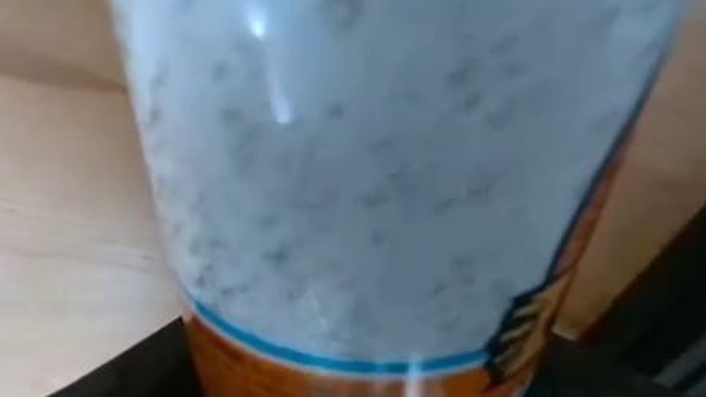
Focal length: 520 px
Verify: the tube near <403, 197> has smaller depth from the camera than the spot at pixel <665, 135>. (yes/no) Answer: yes
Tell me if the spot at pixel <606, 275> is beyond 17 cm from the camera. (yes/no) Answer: no
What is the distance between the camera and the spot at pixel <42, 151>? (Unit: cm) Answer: roughly 8.0 cm
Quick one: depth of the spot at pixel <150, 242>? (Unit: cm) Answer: roughly 9.4 cm
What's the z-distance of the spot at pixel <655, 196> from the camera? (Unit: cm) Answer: roughly 11.8 cm
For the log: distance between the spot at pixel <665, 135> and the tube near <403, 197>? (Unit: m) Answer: roughly 0.082 m
